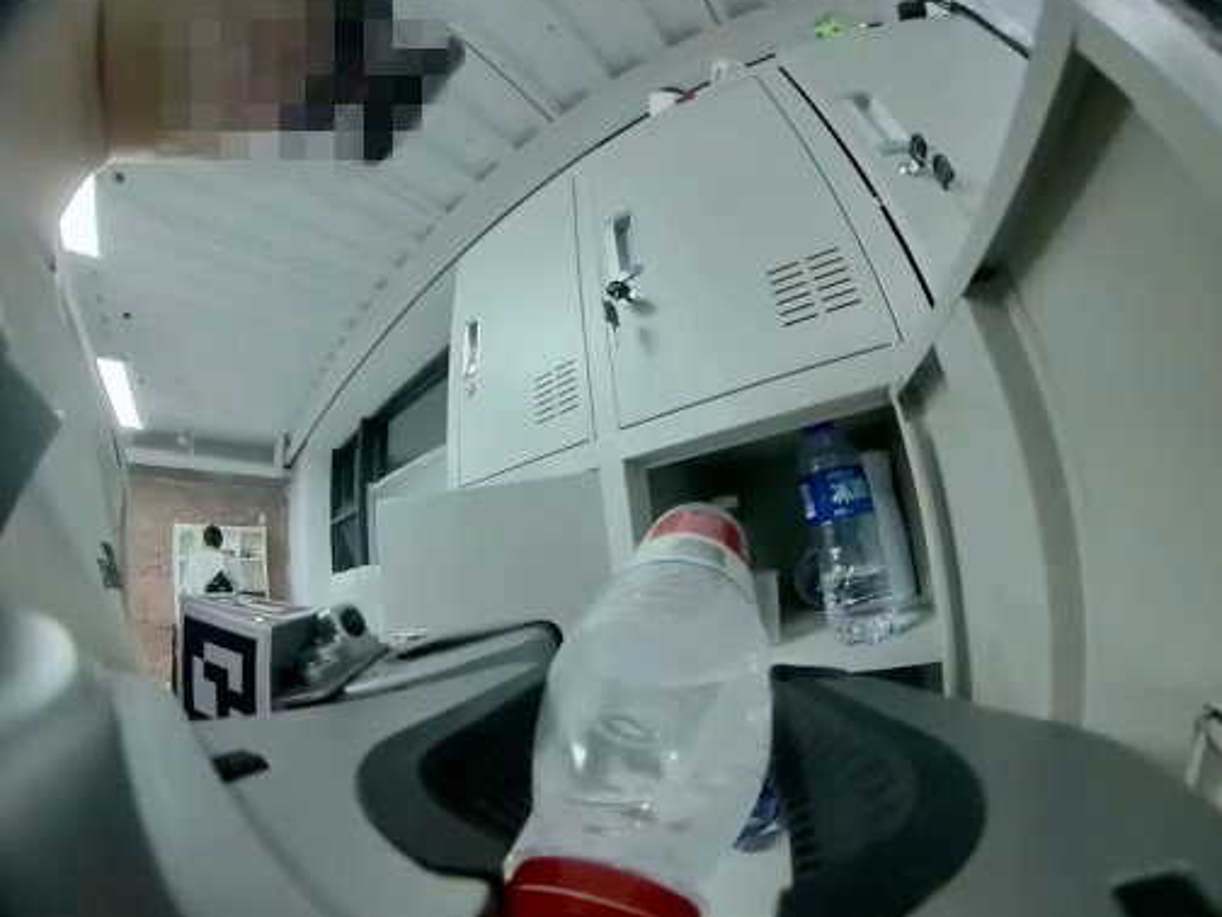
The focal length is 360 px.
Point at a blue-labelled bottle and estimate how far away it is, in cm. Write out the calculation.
Pixel: (852, 532)
Endpoints: (813, 542), (877, 526)
Size in the image = sqrt((877 - 813)^2 + (542 - 526)^2) = 66 px
Physical size ≈ 6.2 cm
Depth = focal length * physical size / size in the image = 360 * 6.2 / 66 = 33.8 cm
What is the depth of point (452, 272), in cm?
147.5
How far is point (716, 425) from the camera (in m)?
0.311
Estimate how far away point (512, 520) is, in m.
0.355
